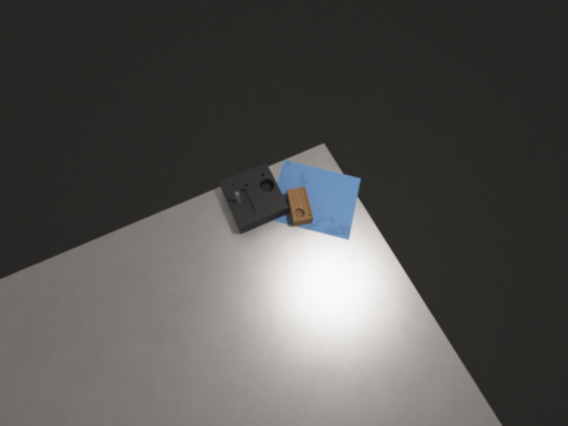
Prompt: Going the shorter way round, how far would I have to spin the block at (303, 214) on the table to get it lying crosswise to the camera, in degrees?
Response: 79 degrees

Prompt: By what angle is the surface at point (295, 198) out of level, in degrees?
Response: 0 degrees

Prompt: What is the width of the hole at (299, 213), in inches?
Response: 1.2 inches

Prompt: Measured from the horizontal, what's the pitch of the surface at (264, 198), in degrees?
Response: 0 degrees

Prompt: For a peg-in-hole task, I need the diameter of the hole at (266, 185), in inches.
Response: 1.7 inches

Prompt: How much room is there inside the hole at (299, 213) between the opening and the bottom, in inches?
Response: 0.6 inches

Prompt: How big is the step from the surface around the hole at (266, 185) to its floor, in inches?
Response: 1.3 inches

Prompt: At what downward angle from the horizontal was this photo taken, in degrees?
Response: 69 degrees

